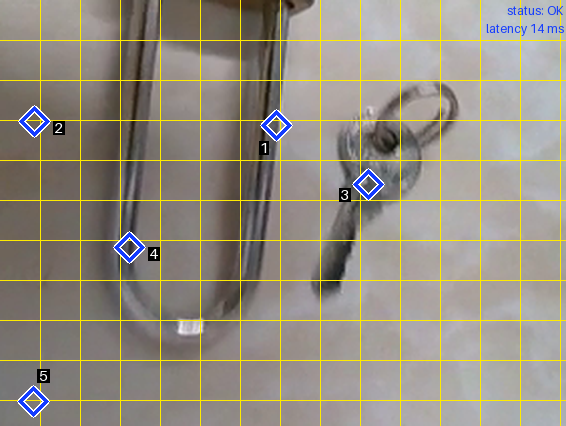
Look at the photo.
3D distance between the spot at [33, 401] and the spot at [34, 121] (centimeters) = 3.8
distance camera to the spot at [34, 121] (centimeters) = 10.7
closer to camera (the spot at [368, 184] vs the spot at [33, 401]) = spot at [33, 401]
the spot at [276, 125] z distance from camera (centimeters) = 12.8
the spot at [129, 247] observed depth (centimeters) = 11.2
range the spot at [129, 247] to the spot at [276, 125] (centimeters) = 3.2
